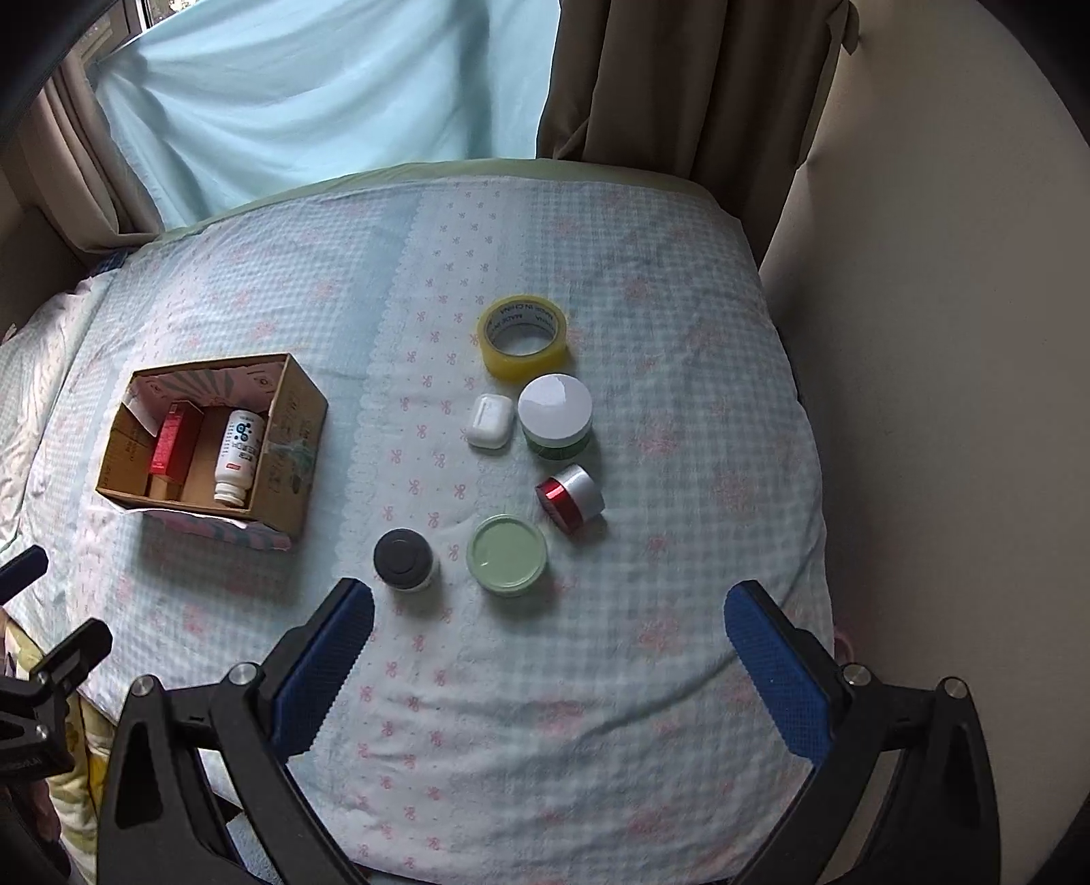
(1) To drag the white bottle seen at (237,455) away from the black-lidded jar seen at (403,559), should I pull it rightward in the picture?
Options: yes | no
Solution: no
(2) After a horizontal mirror of the image, is the white bottle seen at (237,455) found to the left or right of the black-lidded jar seen at (403,559)?
Options: left | right
Solution: right
(3) For the quickest grab of the cardboard box seen at (299,422), should the gripper parked at the right or left edge of the picture be used?
Options: left | right
Solution: left
